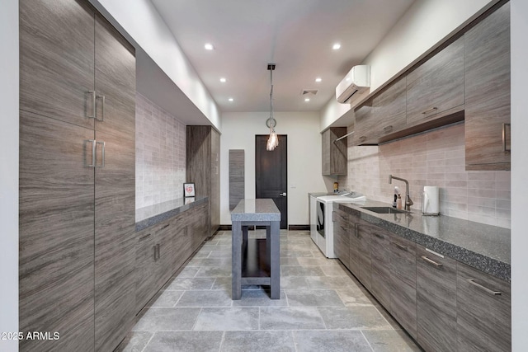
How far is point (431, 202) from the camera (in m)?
2.222
